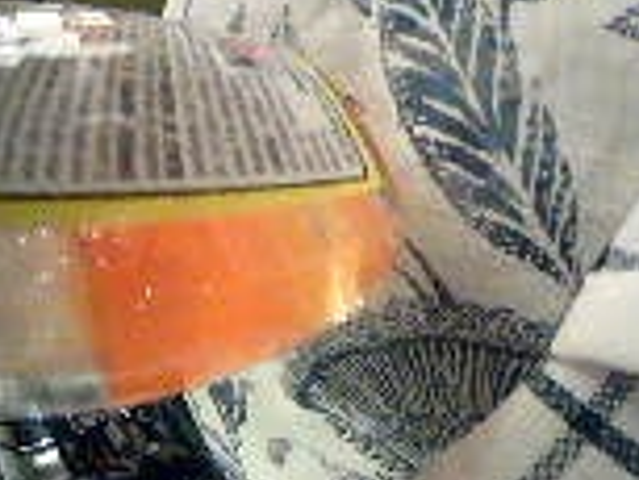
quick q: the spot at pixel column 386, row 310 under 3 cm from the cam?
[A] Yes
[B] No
B
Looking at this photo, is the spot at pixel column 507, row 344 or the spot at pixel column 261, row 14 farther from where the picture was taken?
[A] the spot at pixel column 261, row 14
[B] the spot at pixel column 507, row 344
A
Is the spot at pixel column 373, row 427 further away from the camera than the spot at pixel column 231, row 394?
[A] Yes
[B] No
B
